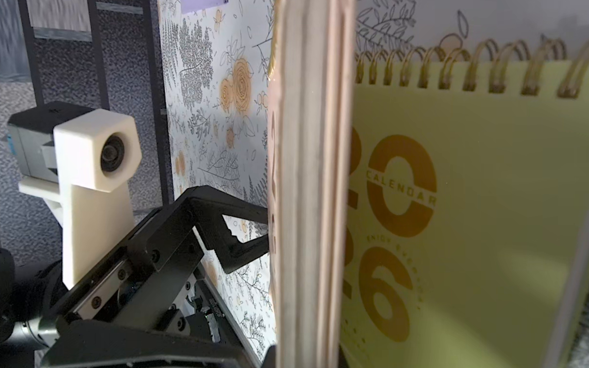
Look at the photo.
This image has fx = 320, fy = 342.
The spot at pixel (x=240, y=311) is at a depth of 36cm.
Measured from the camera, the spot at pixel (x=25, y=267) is 22cm away.
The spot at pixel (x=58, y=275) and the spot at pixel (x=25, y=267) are 4cm apart.
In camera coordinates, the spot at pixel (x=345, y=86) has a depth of 5cm.
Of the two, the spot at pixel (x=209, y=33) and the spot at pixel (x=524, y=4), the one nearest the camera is the spot at pixel (x=524, y=4).
